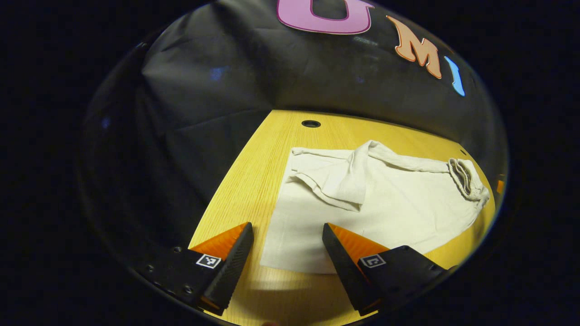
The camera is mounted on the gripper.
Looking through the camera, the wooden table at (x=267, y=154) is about 27.5cm away.
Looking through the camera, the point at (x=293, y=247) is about 13.7cm away.
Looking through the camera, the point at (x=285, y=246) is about 13.8cm away.
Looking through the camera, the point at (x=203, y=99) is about 35.5cm away.
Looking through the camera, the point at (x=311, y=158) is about 25.3cm away.
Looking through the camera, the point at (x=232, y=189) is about 20.7cm away.
